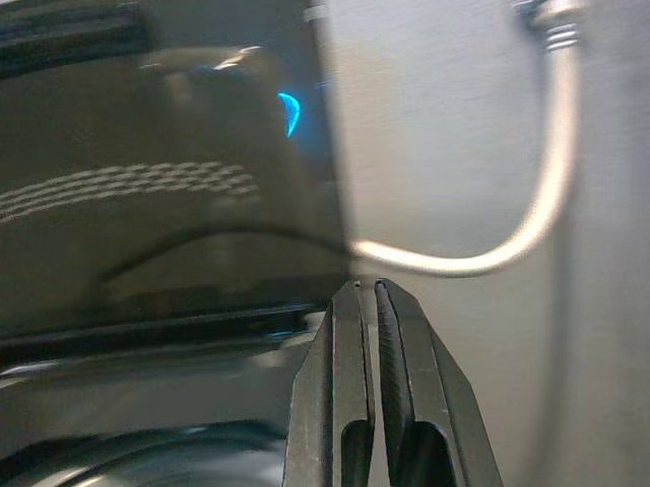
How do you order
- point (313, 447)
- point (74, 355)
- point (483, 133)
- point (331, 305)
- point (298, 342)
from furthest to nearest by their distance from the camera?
1. point (483, 133)
2. point (74, 355)
3. point (298, 342)
4. point (331, 305)
5. point (313, 447)

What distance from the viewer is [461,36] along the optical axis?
485mm

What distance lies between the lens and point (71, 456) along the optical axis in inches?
17.03

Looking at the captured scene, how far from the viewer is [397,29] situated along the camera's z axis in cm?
49.0

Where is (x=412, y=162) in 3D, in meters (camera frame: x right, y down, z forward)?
(0.111, -0.097, 0.521)

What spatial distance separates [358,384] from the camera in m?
0.073

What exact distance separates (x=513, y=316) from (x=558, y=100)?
0.902ft

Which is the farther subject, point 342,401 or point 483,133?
point 483,133

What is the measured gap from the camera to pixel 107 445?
432mm

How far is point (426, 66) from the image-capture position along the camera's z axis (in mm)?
498

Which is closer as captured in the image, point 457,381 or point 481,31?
point 457,381

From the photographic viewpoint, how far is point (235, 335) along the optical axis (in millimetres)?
393

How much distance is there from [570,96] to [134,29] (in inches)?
18.30

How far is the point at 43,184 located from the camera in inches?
14.66

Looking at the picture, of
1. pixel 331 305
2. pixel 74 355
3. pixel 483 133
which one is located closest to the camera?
pixel 331 305

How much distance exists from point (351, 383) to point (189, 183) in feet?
1.063

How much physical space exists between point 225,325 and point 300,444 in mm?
345

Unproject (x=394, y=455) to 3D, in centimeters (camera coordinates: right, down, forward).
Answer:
(1.2, 3.7, 7.1)

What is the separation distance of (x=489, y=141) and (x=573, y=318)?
0.266m

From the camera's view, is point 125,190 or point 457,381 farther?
point 125,190

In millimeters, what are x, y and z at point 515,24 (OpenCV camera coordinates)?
(216, -245, 466)

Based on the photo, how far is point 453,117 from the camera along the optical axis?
506 millimetres

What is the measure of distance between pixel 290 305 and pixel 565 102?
398mm
